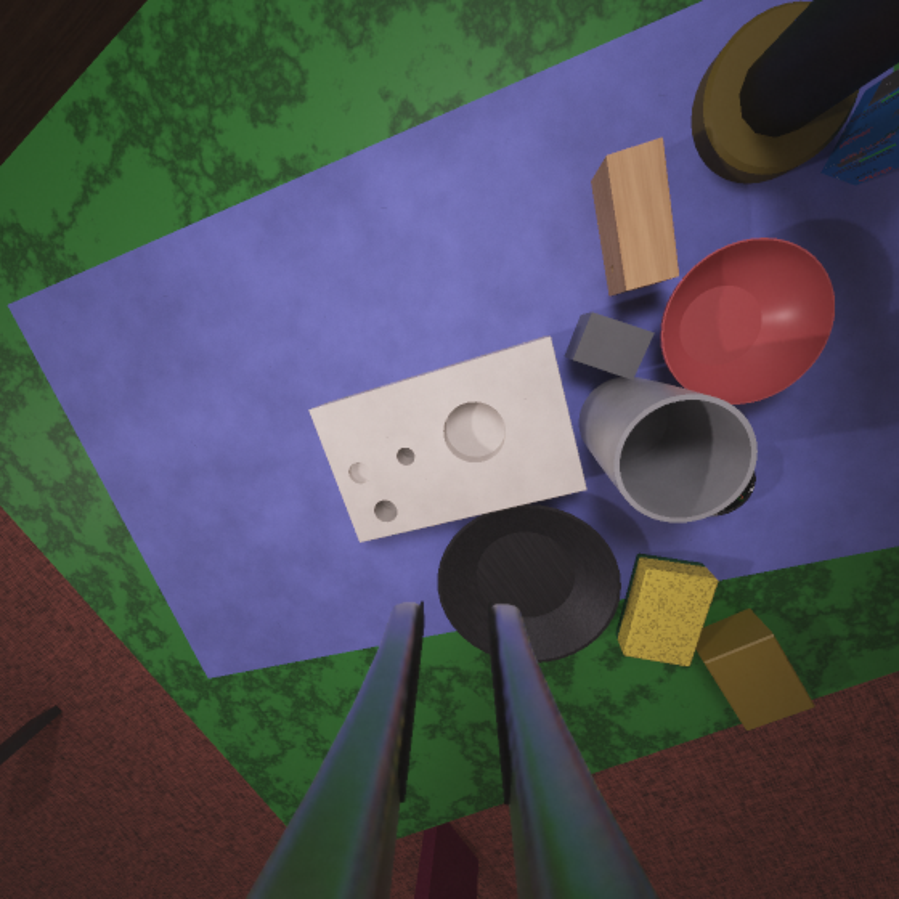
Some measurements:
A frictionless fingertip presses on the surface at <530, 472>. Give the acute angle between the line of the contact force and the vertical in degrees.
roughly 0 deg
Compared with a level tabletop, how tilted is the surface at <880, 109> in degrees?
roughly 90 deg
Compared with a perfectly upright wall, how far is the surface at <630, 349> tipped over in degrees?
roughly 90 deg
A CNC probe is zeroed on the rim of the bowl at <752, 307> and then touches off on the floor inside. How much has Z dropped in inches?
roughly 1.3 inches
